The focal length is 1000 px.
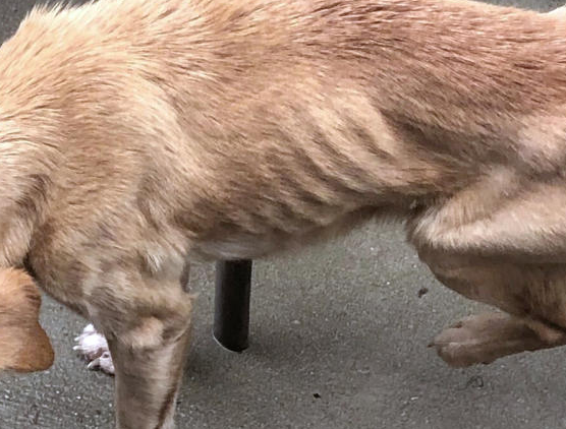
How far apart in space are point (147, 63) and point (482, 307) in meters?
1.60

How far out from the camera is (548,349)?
3.08 meters

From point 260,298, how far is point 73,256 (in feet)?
3.87

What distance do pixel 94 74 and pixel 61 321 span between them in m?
1.15

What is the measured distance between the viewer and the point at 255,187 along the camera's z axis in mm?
2315

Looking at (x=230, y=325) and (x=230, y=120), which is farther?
(x=230, y=325)

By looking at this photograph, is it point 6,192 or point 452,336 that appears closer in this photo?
point 6,192

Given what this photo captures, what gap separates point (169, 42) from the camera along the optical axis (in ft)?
7.41

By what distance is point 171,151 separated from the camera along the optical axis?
87.7 inches

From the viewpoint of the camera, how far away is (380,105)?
7.40ft

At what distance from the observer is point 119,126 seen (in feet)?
7.23

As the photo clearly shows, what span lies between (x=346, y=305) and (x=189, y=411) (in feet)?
2.16

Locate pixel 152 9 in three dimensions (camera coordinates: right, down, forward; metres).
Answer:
(-0.30, -0.47, 2.31)

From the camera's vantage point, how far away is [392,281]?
3370 mm

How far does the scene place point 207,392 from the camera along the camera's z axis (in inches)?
119

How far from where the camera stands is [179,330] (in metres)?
2.49

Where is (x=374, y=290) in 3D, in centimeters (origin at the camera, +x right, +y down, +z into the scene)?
(30, 25, 335)

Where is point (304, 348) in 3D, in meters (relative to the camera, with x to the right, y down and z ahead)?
(0.07, 0.43, 3.18)

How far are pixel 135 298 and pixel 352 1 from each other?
85cm

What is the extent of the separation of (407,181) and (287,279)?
1.11 metres

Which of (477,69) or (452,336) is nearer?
(477,69)
